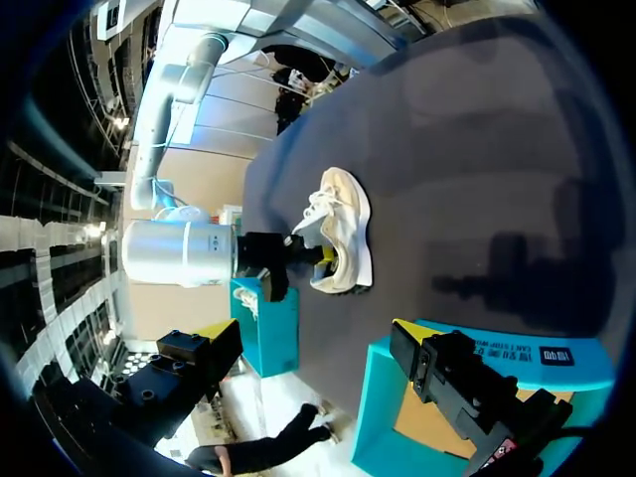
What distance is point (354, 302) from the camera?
465mm

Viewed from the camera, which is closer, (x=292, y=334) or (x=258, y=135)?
(x=292, y=334)

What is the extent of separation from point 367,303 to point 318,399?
6.813 ft

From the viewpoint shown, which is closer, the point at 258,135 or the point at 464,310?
the point at 464,310

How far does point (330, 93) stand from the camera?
56.1cm

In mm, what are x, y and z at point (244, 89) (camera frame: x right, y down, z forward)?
(-950, -2044, 2131)

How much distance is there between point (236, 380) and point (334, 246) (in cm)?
564.1

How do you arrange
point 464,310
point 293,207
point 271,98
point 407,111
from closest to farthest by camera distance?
point 464,310, point 407,111, point 293,207, point 271,98

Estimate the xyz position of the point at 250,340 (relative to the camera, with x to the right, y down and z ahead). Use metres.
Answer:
(-0.296, 0.439, 0.850)

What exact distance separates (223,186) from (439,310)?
93.89 inches

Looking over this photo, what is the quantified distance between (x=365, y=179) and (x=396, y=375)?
1.331 feet

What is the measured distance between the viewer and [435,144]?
31.1 centimetres

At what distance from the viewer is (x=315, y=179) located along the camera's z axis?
606 mm

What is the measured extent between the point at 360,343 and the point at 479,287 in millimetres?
293

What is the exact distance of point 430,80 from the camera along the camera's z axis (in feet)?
0.961

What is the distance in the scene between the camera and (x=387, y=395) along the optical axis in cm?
27.6

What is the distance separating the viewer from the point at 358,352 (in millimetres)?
442

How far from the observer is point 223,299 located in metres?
2.507

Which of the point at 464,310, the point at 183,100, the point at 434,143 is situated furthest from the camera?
the point at 183,100

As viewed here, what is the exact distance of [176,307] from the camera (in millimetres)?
2120

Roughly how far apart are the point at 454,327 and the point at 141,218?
8.542ft

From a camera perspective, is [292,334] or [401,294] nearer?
[401,294]

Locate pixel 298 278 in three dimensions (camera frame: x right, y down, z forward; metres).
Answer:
(-0.056, 0.112, 0.658)
